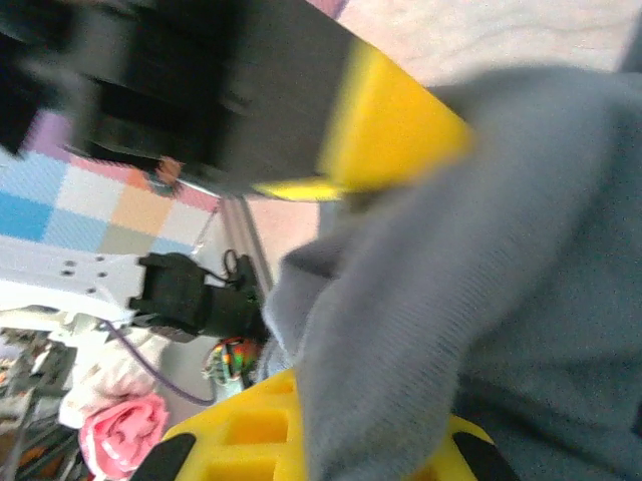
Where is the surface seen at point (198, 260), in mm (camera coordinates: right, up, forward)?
(-224, -35, 746)

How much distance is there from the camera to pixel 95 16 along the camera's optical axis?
0.102 metres

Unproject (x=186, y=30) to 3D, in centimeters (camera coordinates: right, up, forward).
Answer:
(-3.6, 5.8, 10.7)

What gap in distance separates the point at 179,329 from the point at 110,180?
1.201 ft

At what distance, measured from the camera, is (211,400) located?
0.531 metres

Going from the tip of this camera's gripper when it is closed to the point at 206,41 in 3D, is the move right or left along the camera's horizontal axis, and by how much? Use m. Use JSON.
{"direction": "left", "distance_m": 0.033}

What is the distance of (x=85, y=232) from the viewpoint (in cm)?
69.4

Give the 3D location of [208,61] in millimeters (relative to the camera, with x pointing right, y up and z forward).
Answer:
(-33, 54, 118)

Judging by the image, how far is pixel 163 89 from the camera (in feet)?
0.359

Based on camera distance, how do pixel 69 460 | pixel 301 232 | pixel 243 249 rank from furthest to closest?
1. pixel 69 460
2. pixel 243 249
3. pixel 301 232

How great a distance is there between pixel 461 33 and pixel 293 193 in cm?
32.2

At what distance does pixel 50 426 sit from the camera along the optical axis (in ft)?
9.332

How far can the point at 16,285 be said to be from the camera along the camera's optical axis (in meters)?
0.355

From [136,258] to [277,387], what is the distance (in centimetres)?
38.2

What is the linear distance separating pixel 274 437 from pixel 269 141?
0.242 ft

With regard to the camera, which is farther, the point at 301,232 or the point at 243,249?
the point at 243,249

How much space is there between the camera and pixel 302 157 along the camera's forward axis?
0.104 m

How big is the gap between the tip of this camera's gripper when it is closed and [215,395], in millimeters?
485

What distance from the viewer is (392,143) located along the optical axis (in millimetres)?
99

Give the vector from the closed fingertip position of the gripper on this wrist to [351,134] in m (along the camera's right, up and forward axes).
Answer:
(0.007, 0.061, 0.004)

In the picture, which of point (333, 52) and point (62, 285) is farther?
point (62, 285)

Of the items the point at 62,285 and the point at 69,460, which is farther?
the point at 69,460

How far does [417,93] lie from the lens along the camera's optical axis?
0.321 ft

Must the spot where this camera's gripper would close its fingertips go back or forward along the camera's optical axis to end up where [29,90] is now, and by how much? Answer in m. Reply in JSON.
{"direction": "forward", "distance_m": 0.067}

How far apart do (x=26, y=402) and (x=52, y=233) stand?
8.238 ft

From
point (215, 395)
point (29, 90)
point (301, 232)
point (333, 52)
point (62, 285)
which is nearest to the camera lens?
point (333, 52)
